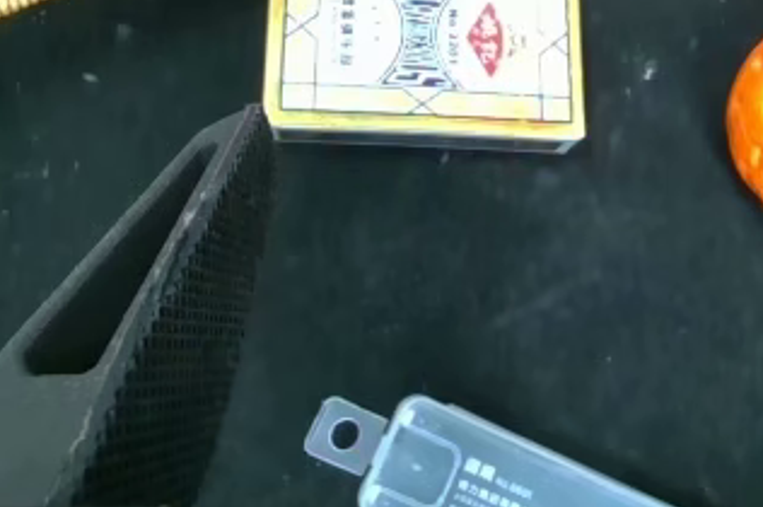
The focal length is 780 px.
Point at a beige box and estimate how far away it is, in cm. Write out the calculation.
Position in the image: (426, 56)
Endpoints: (269, 35), (580, 52)
Span in the image = sqrt((580 - 269)^2 + (52 - 35)^2) = 311 px
True span ≈ 9.4 cm
Distance from the camera = focal length * true span / span in the image = 780 * 9.4 / 311 = 23.6 cm
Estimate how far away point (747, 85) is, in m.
0.238
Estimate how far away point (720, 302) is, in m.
0.252
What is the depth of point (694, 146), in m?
0.265
